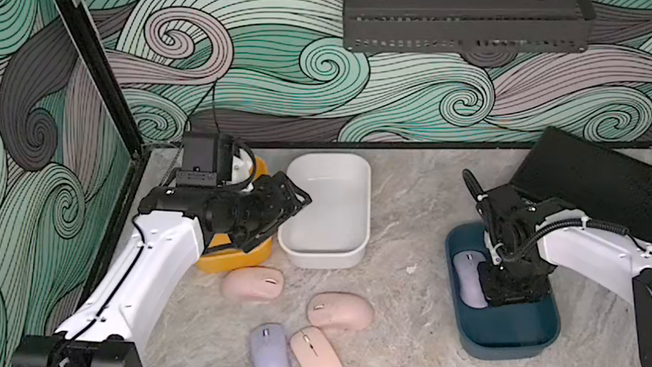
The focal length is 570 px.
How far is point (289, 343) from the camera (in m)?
0.928
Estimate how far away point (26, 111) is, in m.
0.907
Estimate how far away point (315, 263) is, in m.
1.036
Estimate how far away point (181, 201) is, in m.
0.625
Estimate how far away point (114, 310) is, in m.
0.487
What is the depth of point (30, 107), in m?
0.920
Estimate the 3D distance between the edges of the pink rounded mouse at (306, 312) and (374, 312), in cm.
11.6
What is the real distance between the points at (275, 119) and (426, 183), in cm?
36.4
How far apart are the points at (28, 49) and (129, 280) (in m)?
0.605
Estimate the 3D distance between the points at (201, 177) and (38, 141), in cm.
43.6
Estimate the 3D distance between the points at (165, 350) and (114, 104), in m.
0.523
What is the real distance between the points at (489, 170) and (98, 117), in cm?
80.4
